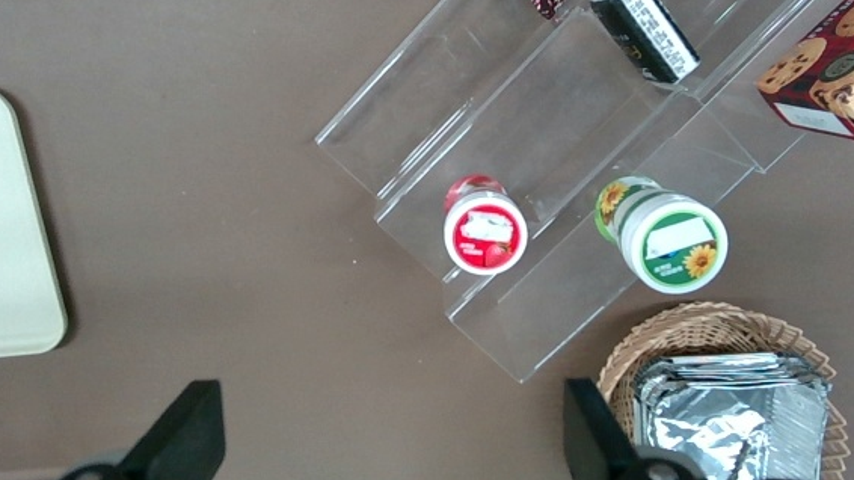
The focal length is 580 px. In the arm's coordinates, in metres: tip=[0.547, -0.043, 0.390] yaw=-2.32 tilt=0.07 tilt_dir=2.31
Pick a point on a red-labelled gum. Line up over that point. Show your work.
Red-labelled gum: at (483, 228)
Spot straight below the gripper: (426, 157)
Gap right in the picture ~ 0.040 m
Gap up in the picture ~ -0.023 m
Picture right, in the arm's axes = (cos(yaw), sin(yaw)) = (cos(-2.32), sin(-2.32)) = (-0.681, -0.732)
Picture up, in the arm's axes = (-sin(yaw), cos(yaw)) = (0.732, -0.681)
Move = gap right * picture right + gap up * picture up = 0.040 * (-0.681, -0.732) + (-0.023) * (0.732, -0.681) = (-0.044, -0.014) m
Goal = tip + move = (0.547, -0.043) + (-0.044, -0.014) = (0.503, -0.057) m
Length of the move = sqrt((-0.044)**2 + (-0.014)**2) = 0.046 m
Already lined up (within 0.02 m)? 0.046 >= 0.02, so no
